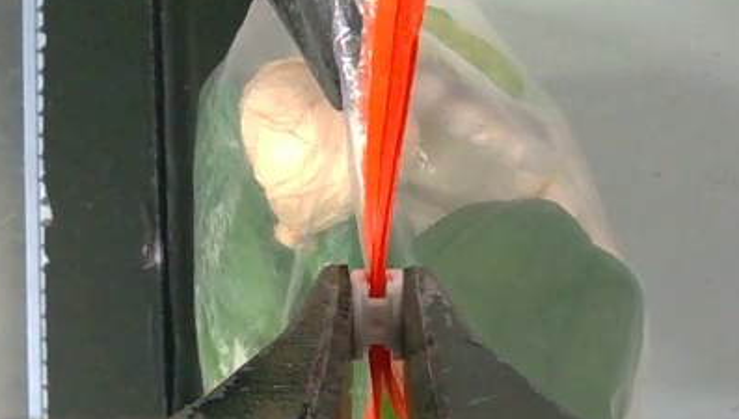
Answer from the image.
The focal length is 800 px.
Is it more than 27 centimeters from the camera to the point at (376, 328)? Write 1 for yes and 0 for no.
0
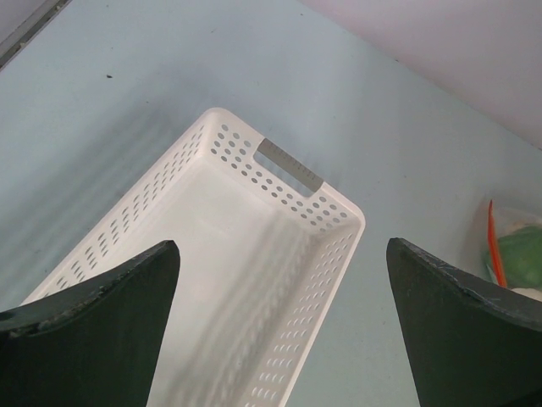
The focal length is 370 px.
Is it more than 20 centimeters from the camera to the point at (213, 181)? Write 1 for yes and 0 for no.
1
